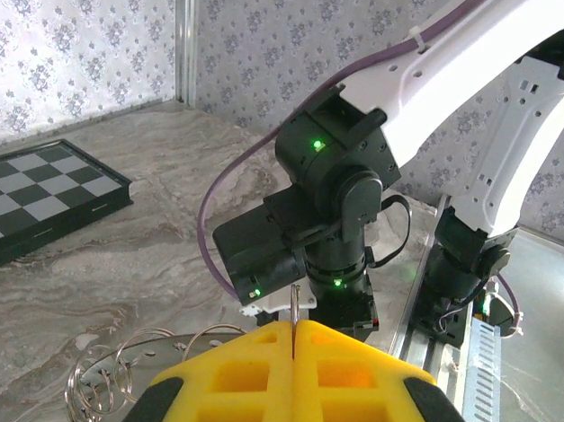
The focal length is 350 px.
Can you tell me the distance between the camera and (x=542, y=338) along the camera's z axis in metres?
0.484

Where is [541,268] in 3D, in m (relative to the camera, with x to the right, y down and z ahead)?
(0.462, 0.103, 0.614)

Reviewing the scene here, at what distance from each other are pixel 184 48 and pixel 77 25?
0.285m

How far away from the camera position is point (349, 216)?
9.57 inches

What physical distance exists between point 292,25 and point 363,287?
0.660 meters

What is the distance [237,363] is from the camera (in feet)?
0.232

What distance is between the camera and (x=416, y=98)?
9.08 inches

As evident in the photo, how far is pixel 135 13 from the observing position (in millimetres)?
773

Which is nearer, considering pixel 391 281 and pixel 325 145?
pixel 325 145

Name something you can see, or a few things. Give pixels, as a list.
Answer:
- keyring (103, 383)

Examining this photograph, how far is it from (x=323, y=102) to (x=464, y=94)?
102 mm

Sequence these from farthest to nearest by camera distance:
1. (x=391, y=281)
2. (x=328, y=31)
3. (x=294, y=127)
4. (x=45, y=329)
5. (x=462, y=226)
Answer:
1. (x=328, y=31)
2. (x=391, y=281)
3. (x=462, y=226)
4. (x=45, y=329)
5. (x=294, y=127)

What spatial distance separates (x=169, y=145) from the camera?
73.3 centimetres

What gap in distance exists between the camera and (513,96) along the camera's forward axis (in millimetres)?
336

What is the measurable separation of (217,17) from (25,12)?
1.327 ft

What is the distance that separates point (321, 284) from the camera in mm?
321

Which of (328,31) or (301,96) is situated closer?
(328,31)

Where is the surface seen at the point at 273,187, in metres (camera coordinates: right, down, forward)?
(-0.015, -0.046, 0.677)
